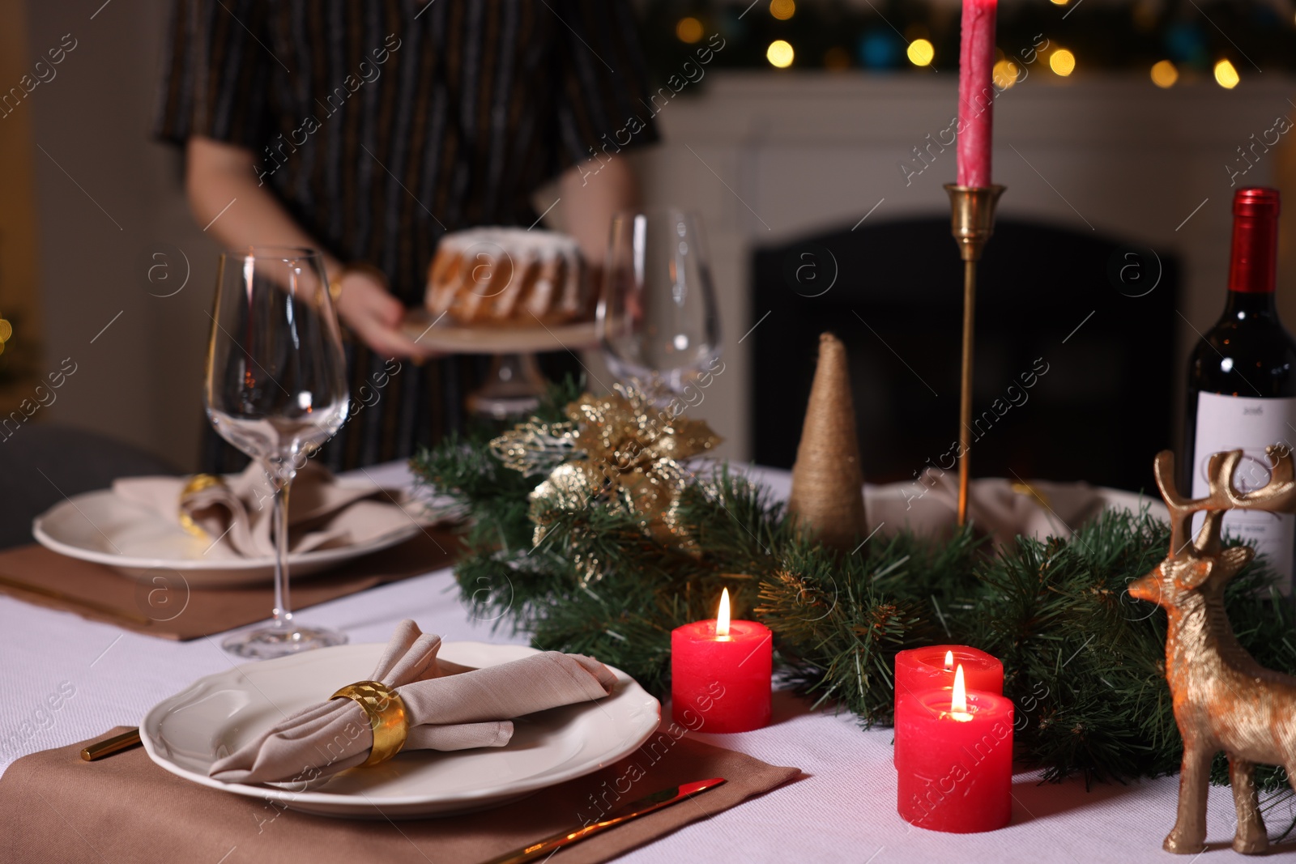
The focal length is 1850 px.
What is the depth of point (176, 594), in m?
1.319
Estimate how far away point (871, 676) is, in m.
1.074
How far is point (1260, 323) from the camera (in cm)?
111.4
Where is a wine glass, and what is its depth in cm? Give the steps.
Position in the image: (278, 397)
Edges: (270, 250), (282, 654)
Size in pixels = √((282 - 270)² + (654 - 250)²) = 404 px
True size ≈ 26.0 cm
Depth = focal length · true size / size in pixels = 1850 · 26.0 / 404 = 119.1 cm
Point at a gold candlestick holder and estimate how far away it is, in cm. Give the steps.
Position in the image: (971, 250)
Edges: (961, 525), (974, 188)
Size in pixels = √((974 - 961)² + (525 - 188)²) = 337 px
True size ≈ 20.8 cm
Depth = focal length · true size / size in pixels = 1850 · 20.8 / 337 = 114.2 cm
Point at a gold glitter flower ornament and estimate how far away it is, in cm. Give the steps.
Position in the image: (609, 459)
Edges: (503, 461), (718, 443)
Size in pixels = √((718 - 503)² + (461 - 443)²) = 216 px
True size ≈ 14.3 cm
Depth = focal length · true size / size in pixels = 1850 · 14.3 / 216 = 122.5 cm
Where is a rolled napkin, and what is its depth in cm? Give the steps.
Position in the image: (428, 708)
Edges: (211, 771), (599, 662)
Size in pixels = √((599 - 211)² + (771 - 662)²) = 403 px
True size ≈ 21.6 cm
Depth = focal length · true size / size in pixels = 1850 · 21.6 / 403 = 99.2 cm
